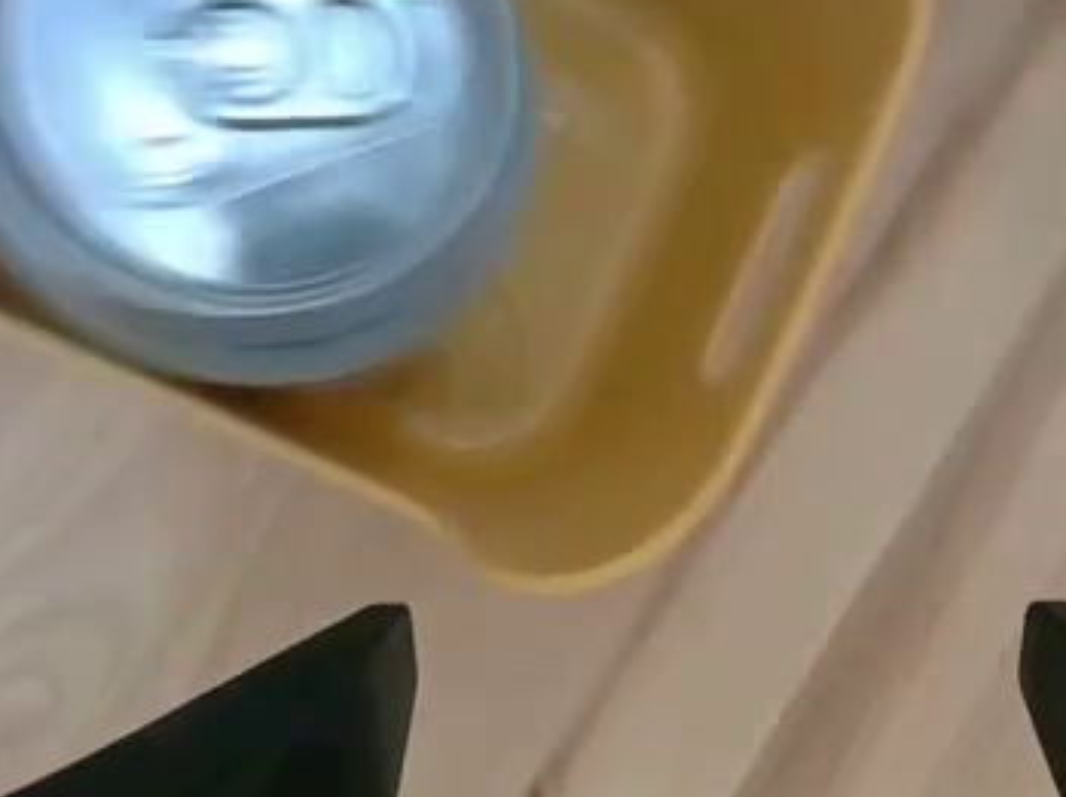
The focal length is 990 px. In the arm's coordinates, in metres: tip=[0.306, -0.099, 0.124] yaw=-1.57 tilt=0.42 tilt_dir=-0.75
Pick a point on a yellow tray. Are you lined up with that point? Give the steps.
Yellow tray: pixel (554, 438)
Going straight down, the gripper lands at: (527, 532)
Offset right in the image: about 0.006 m
Offset up in the image: about 0.022 m
Image right, in the arm's axes = (cos(yaw), sin(yaw)) = (cos(-1.57), sin(-1.57)) = (0.001, -1.000)
Image up, in the arm's axes = (-sin(yaw), cos(yaw)) = (1.000, 0.001)
Move = offset right * image right + offset up * image up = 0.006 * (0.001, -1.000) + 0.022 * (1.000, 0.001) = (0.022, -0.006) m
Goal = tip + move = (0.306, -0.099) + (0.022, -0.006) = (0.328, -0.105) m
Length of the move = sqrt(0.022^2 + (-0.006)^2) = 0.023 m
Lined up (within 0.02 m)? 0.023 >= 0.02, so no
